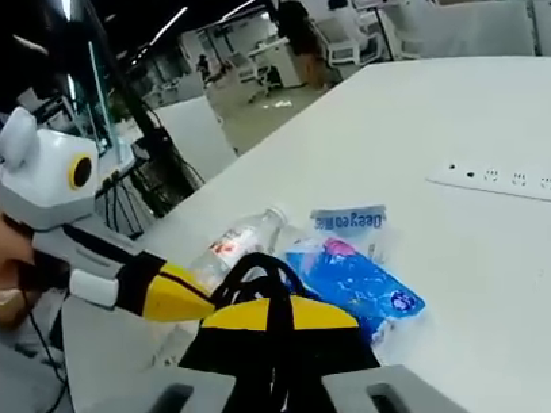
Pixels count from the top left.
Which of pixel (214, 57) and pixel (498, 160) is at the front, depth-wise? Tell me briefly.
Should be pixel (498, 160).

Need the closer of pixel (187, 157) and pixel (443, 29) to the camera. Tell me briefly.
Closer: pixel (443, 29)

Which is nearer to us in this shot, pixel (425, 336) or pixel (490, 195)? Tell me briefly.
Pixel (425, 336) is nearer.

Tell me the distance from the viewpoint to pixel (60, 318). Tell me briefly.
Pixel (60, 318) sits about 431 mm away.

